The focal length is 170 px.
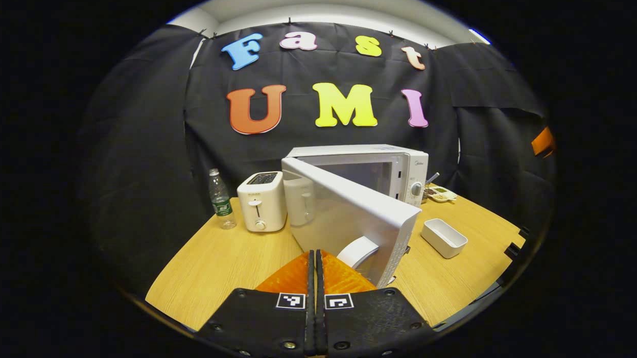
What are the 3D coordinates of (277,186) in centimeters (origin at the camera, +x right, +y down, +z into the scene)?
(-11.2, 2.3, 43.0)

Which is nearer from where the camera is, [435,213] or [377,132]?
[435,213]

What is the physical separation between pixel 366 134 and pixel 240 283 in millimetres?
877

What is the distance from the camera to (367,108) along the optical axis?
783 millimetres

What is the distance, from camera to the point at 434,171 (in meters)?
0.874

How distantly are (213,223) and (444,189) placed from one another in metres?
1.007

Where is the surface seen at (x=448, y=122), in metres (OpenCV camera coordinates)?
(0.891, -0.439, 0.784)

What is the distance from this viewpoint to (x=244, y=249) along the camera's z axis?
1.149 feet

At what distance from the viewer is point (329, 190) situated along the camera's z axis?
183mm

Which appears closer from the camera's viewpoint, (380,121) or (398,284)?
(398,284)

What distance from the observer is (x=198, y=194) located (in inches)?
26.29

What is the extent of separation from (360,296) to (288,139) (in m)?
0.766

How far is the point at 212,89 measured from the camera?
1.917ft

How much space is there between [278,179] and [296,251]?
0.236m

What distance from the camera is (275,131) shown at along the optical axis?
730mm

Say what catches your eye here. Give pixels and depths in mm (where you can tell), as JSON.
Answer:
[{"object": "water bottle", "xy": [220, 200]}, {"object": "toaster", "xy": [262, 200], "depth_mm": 403}]

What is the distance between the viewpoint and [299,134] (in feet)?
2.494

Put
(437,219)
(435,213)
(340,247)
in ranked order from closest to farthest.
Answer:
(340,247)
(437,219)
(435,213)
